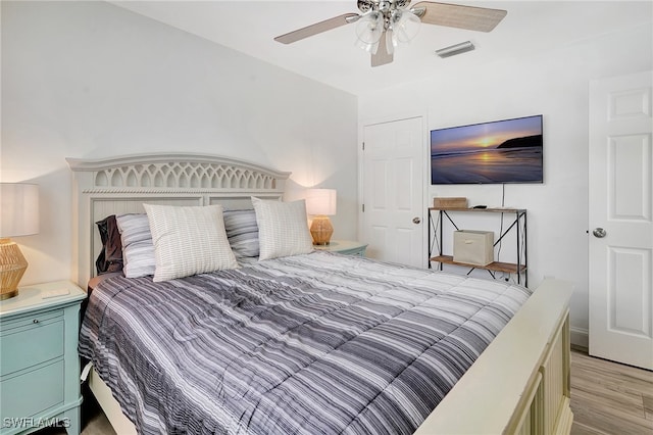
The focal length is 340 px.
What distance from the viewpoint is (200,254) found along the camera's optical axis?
6.40 ft

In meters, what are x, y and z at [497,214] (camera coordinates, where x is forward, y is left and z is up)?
(3.24, -1.65, 0.02)

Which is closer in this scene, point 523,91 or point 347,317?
point 347,317

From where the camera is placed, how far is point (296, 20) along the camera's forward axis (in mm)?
2412

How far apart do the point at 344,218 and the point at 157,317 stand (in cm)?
298

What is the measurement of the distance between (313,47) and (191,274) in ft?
6.96

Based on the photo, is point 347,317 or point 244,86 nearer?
point 347,317

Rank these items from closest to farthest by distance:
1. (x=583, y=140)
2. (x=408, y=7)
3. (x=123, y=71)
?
(x=408, y=7), (x=123, y=71), (x=583, y=140)

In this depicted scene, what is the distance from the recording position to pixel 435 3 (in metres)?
1.66

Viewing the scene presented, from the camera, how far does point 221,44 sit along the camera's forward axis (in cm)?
282

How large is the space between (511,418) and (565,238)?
2759 millimetres

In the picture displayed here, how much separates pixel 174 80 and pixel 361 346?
2.45 metres

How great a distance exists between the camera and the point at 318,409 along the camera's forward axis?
2.41ft

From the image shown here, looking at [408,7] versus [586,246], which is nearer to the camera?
[408,7]

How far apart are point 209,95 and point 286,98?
874 millimetres

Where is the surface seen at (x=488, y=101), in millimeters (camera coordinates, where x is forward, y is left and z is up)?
(3266, -1576, 1129)

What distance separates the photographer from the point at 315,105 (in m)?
3.72

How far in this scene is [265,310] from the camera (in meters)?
1.34

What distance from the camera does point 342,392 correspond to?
78 cm

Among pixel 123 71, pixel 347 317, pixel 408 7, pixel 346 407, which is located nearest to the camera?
pixel 346 407

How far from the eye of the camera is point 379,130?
4070 millimetres

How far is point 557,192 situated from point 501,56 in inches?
52.2

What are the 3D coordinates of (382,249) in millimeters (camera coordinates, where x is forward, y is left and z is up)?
(4094, -679, -393)
